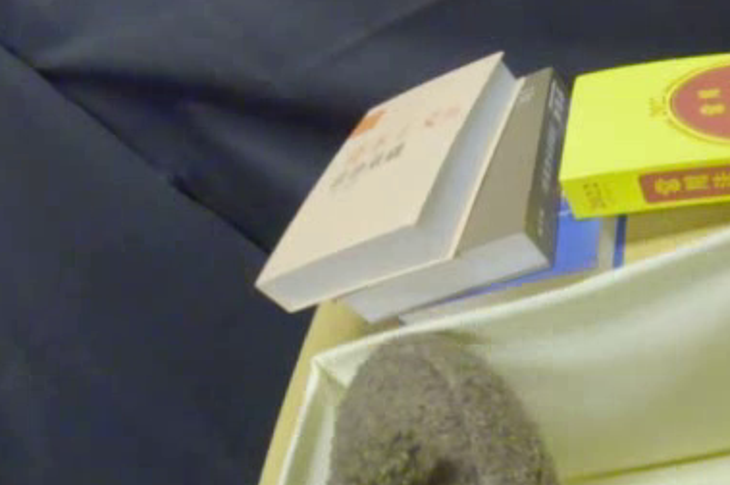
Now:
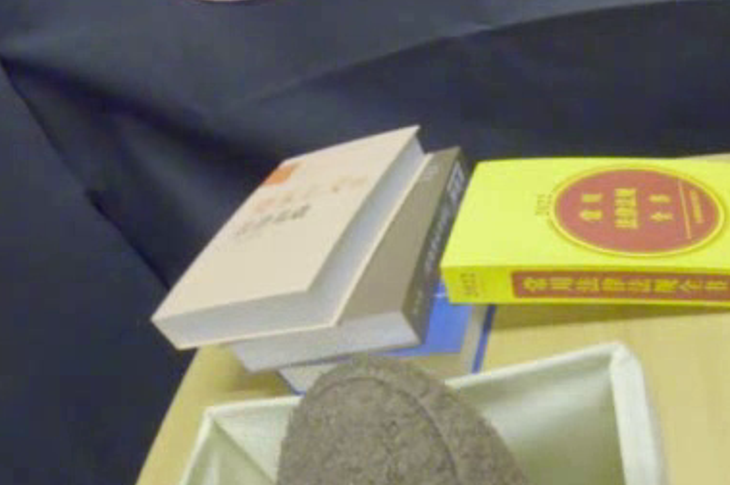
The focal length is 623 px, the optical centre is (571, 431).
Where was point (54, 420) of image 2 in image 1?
[177, 408]
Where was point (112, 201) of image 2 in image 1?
[200, 184]
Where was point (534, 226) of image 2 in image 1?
[654, 126]
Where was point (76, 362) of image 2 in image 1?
[191, 347]
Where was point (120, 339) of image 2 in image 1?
[235, 319]
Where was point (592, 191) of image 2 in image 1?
[707, 87]
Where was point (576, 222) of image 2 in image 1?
[699, 117]
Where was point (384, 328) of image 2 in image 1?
[507, 253]
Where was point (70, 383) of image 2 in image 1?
[188, 369]
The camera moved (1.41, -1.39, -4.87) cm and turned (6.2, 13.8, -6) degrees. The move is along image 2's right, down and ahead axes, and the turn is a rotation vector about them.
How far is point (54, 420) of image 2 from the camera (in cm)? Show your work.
Same point in image 1: (177, 408)
Lens distortion: too large to triangulate
Estimated depth ≈ 66.1 cm
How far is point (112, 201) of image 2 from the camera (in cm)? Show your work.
Same point in image 1: (200, 184)
Lens distortion: too large to triangulate
Estimated depth ≈ 67.5 cm
